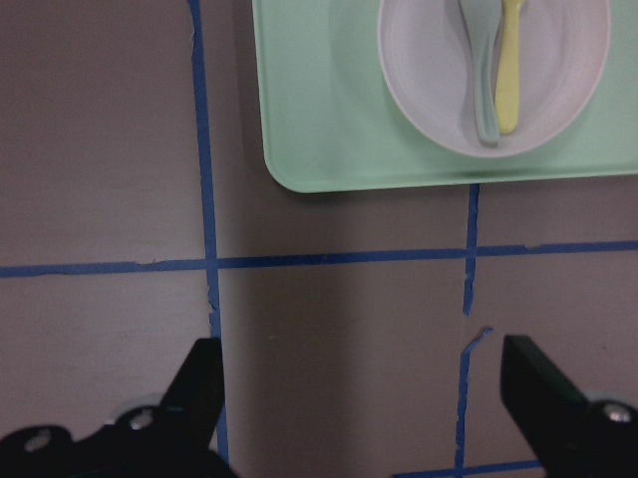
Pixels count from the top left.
Q1. Need the left-right offset of the plate seen at column 422, row 37 wrt the fingertips.
(1) left 6.0 cm
(2) right 6.0 cm
A1. 2

Q2. In the wrist-mounted camera's picture, how far above or below the tool's aim does the plate seen at column 422, row 37 appear?
(1) down 15.2 cm
(2) up 15.2 cm
A2. 2

Q3. fingertips to the plate seen at column 422, row 37, forward component along the tool axis only?
(1) 9.7 cm
(2) 15.9 cm
(3) 26.1 cm
A3. 3

